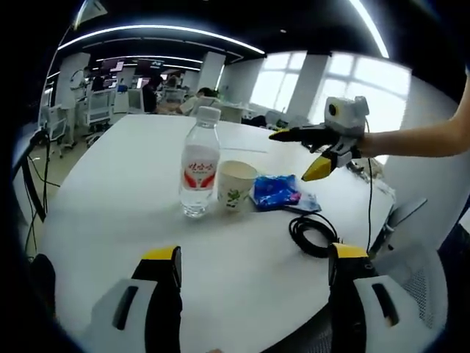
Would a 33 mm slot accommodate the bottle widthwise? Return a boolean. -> False
